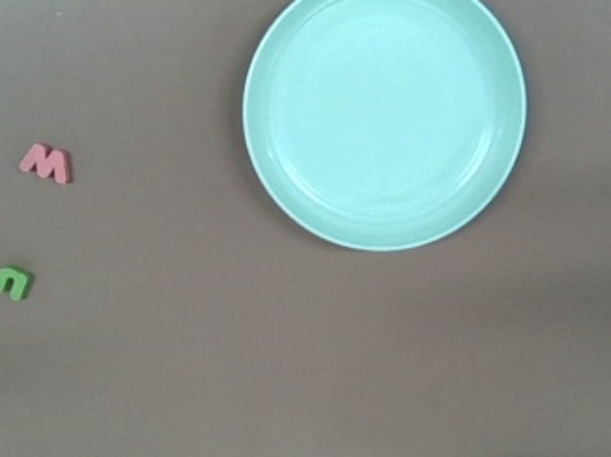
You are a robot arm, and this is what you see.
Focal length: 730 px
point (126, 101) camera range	53.5cm.
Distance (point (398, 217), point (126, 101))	22.0cm.
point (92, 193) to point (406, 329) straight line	26.6cm.
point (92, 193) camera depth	55.3cm.
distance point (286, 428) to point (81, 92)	31.3cm.
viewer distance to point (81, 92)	53.3cm.
